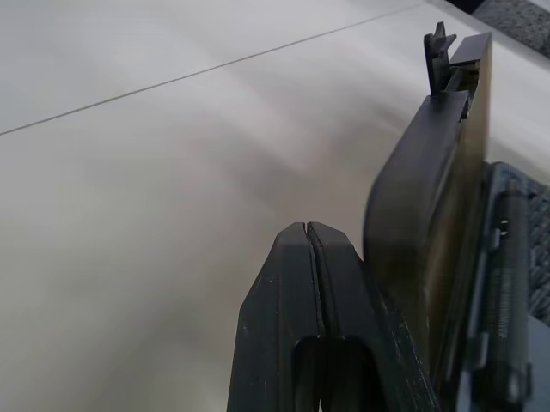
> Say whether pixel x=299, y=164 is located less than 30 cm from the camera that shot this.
yes
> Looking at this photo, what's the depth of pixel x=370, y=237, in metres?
0.075 m
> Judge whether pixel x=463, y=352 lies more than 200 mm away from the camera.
no
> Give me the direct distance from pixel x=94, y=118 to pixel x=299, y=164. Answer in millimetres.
108 mm
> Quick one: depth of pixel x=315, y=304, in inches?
2.5 in
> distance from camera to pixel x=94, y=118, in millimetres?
167 mm
